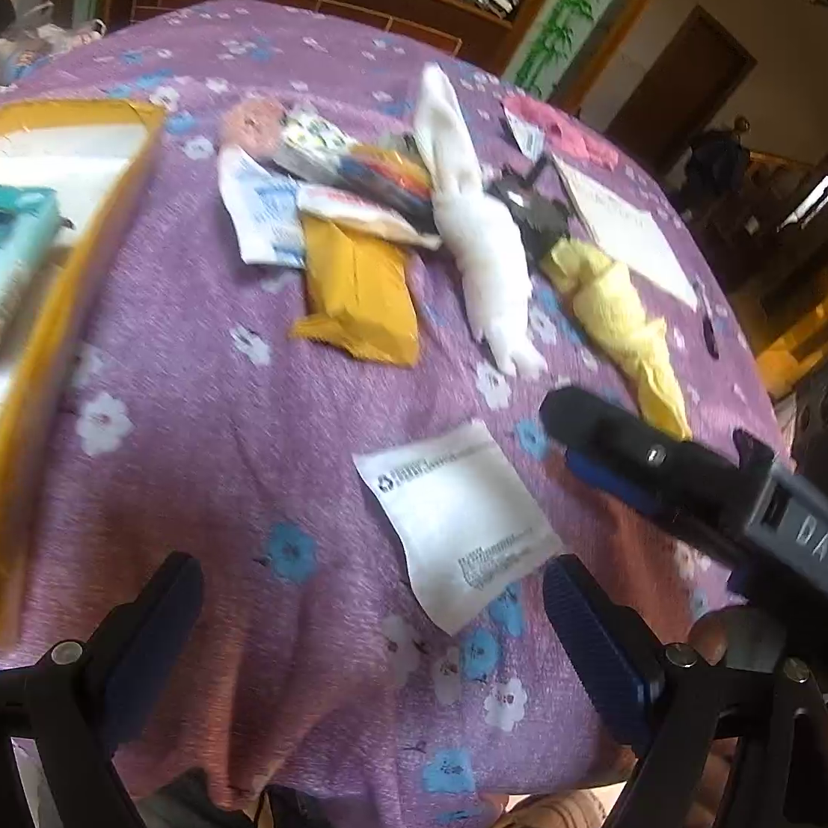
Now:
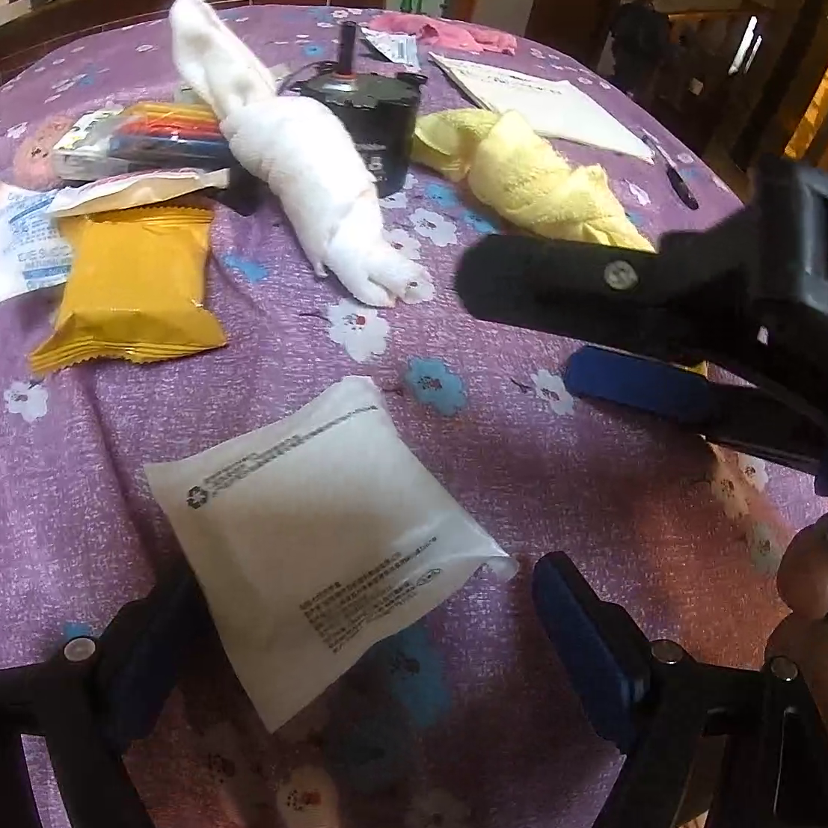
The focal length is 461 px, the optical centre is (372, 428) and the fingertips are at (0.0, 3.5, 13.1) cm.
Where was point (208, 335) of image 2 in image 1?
[410, 356]
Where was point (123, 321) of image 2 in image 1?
[368, 325]
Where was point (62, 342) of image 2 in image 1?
[321, 323]
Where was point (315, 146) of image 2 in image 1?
[503, 249]
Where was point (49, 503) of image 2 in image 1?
[273, 430]
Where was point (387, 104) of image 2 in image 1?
[548, 230]
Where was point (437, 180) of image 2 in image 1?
[549, 287]
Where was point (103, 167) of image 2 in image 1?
[317, 173]
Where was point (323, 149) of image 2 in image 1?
[508, 254]
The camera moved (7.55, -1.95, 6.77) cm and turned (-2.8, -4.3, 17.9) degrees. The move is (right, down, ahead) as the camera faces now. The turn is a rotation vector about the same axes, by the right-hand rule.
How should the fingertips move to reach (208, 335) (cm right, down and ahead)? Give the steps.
In image 1: (410, 356)
Lens distortion: small
With the camera's turn undone = (410, 356) rotated by (2.8, 4.3, -17.9) degrees = (417, 319)
Disparity in x = 417 − 208 = 209 px
Pixels from centre = 417 − 372 = 45 px
Depth = (focal length × move right − pixels from centre × move ahead) ÷ disparity = (461 × 7.55 − 45 × 6.77) ÷ 209 = (3480.55 − 304.65) ÷ 209 = 3175.9 ÷ 209 = 15.2 cm
Right of the camera ≈ -5.8 cm
Down from the camera ≈ -3.3 cm
Offset = (right, down, depth) − fingertips = (-5.8, -3.3, 15.2) − (0.0, 3.5, 13.1) = (-5.8, -6.8, 2.1) cm
Between the fingers? no
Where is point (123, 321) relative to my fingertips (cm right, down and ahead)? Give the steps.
In image 1: (368, 325)
Lens distortion: too large to triangulate
Depth by eye ≈ 12.5 cm
Right of the camera ≈ -7.7 cm
Down from the camera ≈ -3.3 cm
Offset = (right, down, depth) − fingertips = (-7.7, -3.3, 12.5) − (0.0, 3.5, 13.1) = (-7.7, -6.8, -0.6) cm
Between the fingers? no
